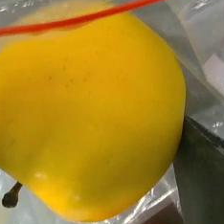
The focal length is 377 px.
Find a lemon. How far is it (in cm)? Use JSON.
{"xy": [73, 105], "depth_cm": 11.3}
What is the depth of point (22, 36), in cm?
11.9
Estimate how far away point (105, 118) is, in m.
0.111
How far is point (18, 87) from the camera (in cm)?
11.5
